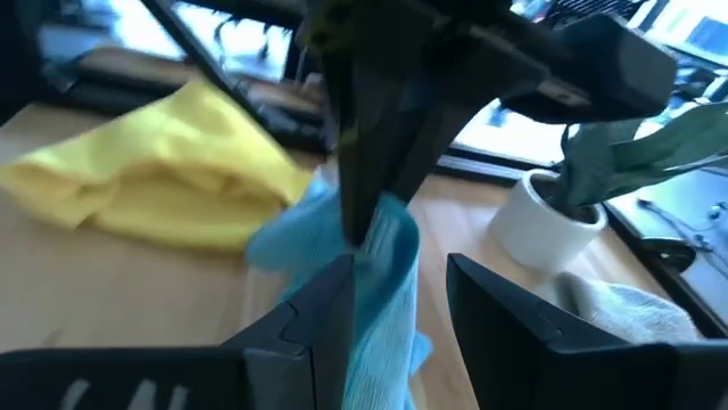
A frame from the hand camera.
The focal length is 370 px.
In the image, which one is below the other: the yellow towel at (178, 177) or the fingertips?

the fingertips

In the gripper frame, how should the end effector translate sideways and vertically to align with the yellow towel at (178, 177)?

left: 18.4 centimetres / down: 3.8 centimetres

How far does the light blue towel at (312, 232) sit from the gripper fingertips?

6.5 centimetres

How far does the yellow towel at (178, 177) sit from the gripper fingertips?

29.7 centimetres

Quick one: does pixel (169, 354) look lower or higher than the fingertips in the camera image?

lower

